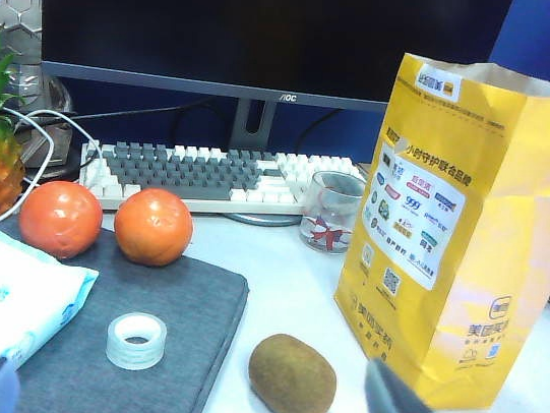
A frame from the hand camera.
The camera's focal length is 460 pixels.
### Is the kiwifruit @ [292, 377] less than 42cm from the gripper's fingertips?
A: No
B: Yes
B

